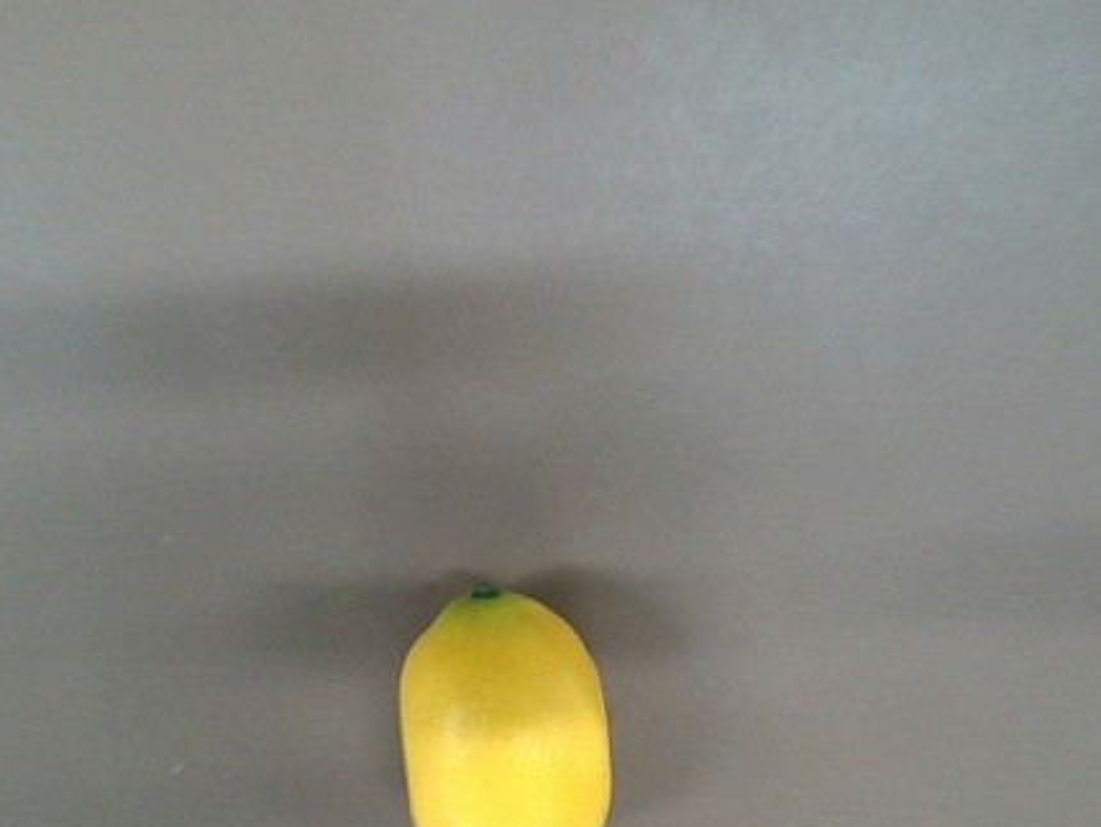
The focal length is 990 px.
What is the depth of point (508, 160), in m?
0.274
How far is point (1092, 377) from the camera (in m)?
0.283
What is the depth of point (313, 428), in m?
0.297
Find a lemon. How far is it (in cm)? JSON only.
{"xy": [505, 728], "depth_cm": 25.6}
